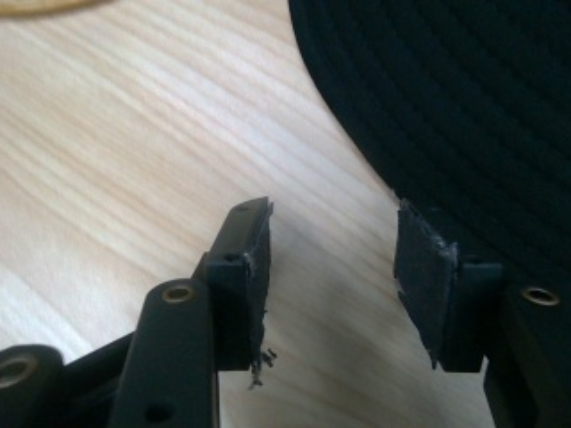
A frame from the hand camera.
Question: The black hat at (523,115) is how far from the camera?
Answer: Around 10.3 cm.

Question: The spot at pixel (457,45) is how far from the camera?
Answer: Around 11.0 cm.

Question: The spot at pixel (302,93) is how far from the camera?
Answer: Around 13.3 cm.

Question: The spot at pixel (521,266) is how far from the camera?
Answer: Around 10.4 cm.

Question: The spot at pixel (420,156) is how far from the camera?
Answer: Around 11.3 cm.

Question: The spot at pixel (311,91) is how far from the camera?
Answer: Around 13.3 cm.

